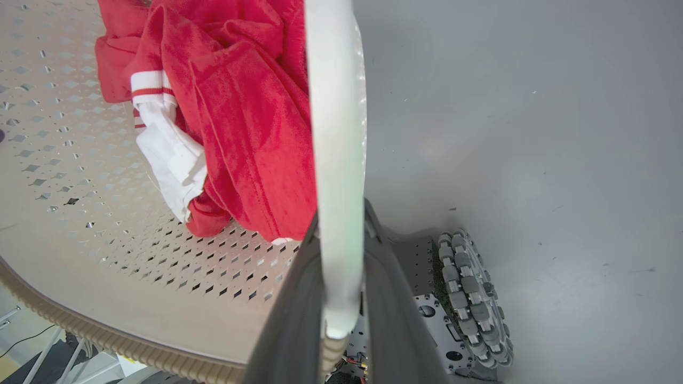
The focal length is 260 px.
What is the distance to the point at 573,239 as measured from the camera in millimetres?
407

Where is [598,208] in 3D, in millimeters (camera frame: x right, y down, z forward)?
(390, 30, 378)

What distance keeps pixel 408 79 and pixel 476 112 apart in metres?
0.109

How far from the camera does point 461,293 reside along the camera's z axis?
33.8 centimetres

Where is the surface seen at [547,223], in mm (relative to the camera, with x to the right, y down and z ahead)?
(332, 55, 410)

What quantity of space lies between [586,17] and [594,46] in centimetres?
3.7

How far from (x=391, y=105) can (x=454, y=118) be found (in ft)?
0.310

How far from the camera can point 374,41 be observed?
0.378 meters

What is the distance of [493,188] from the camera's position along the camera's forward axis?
413 millimetres

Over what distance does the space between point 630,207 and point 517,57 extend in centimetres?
27.8

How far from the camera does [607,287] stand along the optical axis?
422 millimetres

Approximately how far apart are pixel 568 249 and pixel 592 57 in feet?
0.950

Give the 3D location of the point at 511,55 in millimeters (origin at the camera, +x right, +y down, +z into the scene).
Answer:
(228, -176, 339)

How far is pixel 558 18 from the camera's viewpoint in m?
0.312

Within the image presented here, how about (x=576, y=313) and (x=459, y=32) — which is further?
(x=576, y=313)

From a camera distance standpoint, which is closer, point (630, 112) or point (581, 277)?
point (630, 112)

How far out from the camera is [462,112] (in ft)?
1.257

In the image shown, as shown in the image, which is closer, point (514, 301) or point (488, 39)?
point (488, 39)

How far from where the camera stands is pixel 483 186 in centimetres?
41.7

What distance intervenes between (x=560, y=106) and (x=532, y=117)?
0.110 ft

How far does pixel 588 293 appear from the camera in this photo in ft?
1.432
